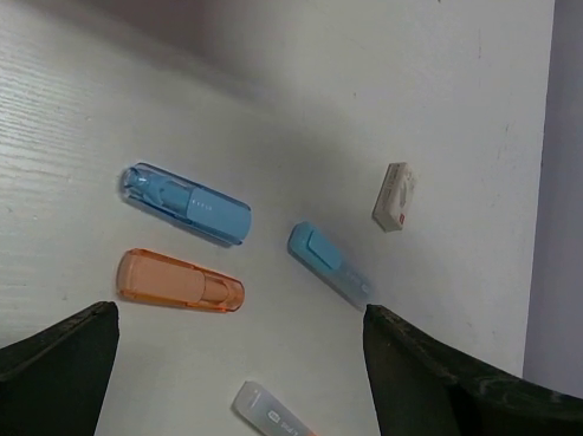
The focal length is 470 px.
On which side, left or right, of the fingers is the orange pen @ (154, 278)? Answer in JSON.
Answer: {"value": "left"}
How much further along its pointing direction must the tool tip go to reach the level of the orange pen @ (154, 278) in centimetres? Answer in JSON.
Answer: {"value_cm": 6.8}
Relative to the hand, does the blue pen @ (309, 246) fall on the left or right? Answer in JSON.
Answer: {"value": "right"}
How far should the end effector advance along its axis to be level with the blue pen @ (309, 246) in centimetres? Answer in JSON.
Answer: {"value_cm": 13.6}
